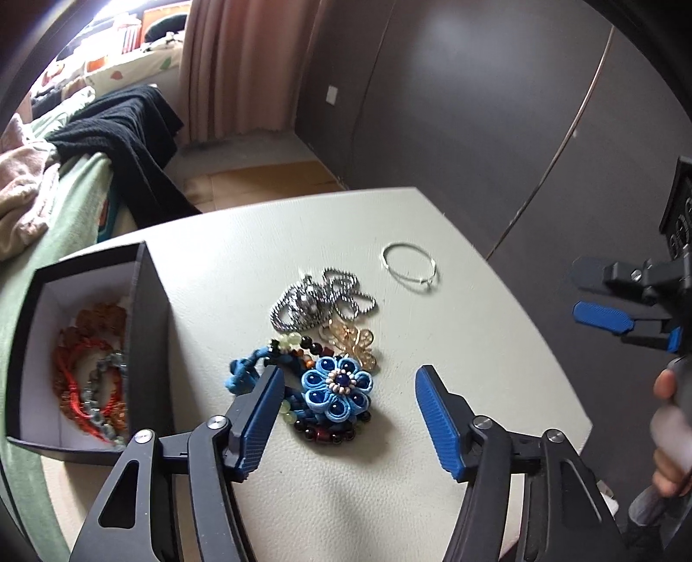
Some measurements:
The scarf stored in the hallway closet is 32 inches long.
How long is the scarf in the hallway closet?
32 inches
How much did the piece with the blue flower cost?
I can't tell its price from the photo.
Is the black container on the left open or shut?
It is open, with its contents showing.
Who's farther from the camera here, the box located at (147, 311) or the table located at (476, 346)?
table
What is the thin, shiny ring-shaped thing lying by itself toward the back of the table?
It looks like a thin bangle or bracelet.
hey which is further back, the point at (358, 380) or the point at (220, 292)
point at (220, 292)
